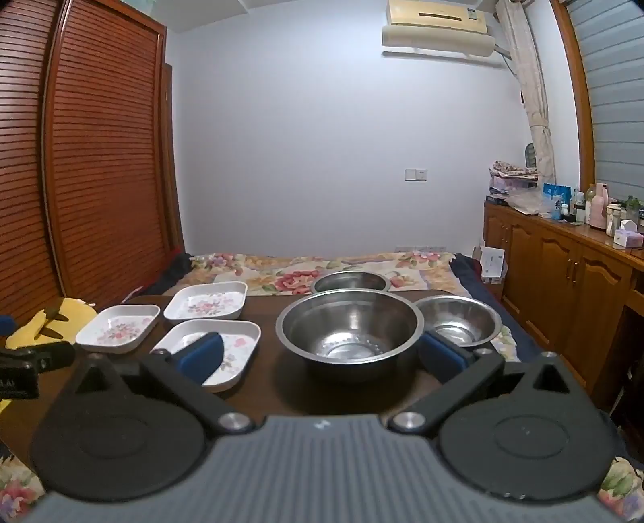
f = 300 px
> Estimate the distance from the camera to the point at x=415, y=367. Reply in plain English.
The camera is separated from the point at x=415, y=367 by 0.34 meters.
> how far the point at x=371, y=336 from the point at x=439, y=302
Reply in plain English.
A string stretched from the point at x=371, y=336 to the point at x=439, y=302 would measure 0.12 meters.
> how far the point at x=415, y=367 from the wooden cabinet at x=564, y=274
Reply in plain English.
Straight-line distance, the point at x=415, y=367 to the wooden cabinet at x=564, y=274: 1.35 meters.
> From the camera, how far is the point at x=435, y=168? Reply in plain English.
The image puts the point at x=435, y=168 at a depth of 2.11 meters.
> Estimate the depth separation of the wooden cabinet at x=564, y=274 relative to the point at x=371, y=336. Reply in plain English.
The wooden cabinet at x=564, y=274 sits deeper in the scene than the point at x=371, y=336, by 0.74 meters.
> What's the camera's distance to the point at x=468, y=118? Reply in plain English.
The camera is separated from the point at x=468, y=118 by 1.95 meters.
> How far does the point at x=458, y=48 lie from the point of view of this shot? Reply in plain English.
The depth of the point at x=458, y=48 is 1.69 meters.
